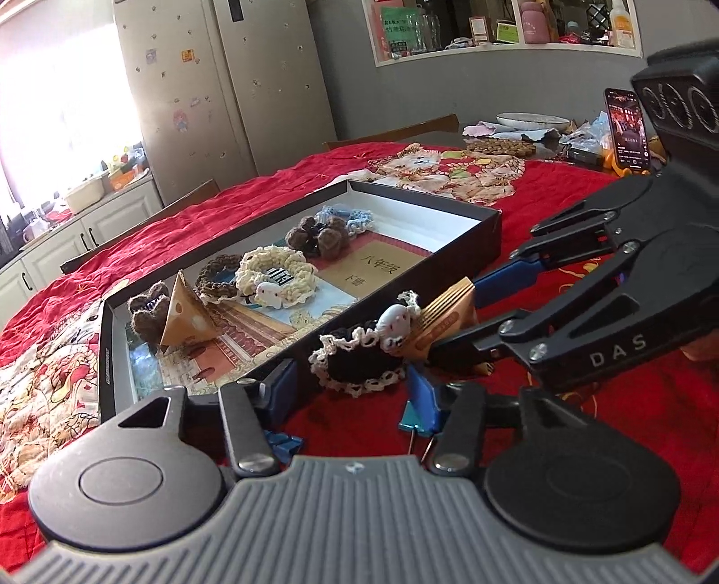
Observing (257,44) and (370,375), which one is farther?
(257,44)

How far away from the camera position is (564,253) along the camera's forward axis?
16.1 cm

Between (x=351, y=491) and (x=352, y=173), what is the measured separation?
21.77 inches

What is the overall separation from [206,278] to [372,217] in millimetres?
188

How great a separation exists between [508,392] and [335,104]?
1.74 meters

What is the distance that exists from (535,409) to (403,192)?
0.29 meters

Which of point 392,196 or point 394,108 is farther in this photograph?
point 394,108

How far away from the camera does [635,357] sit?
0.256ft

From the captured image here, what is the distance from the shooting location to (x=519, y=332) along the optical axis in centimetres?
12.1

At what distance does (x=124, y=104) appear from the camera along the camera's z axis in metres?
1.48

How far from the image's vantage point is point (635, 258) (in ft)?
0.33

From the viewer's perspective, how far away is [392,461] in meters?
0.06

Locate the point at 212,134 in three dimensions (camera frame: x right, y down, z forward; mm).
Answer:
(-626, -657, 1260)

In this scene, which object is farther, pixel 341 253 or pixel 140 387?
pixel 341 253

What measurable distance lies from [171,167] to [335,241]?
1280 mm

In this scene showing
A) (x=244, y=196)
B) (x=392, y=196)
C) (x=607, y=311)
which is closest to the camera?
(x=607, y=311)

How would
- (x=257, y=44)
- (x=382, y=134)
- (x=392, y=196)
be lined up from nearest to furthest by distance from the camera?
1. (x=392, y=196)
2. (x=382, y=134)
3. (x=257, y=44)

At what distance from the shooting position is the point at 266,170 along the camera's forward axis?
4.779 feet

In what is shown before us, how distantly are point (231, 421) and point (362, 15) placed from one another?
1.62m

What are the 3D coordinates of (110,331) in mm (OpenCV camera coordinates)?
(-222, 41, 242)

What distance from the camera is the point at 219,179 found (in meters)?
1.35

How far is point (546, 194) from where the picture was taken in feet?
1.20

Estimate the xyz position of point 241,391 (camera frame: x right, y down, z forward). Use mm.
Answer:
(-36, 33, 97)
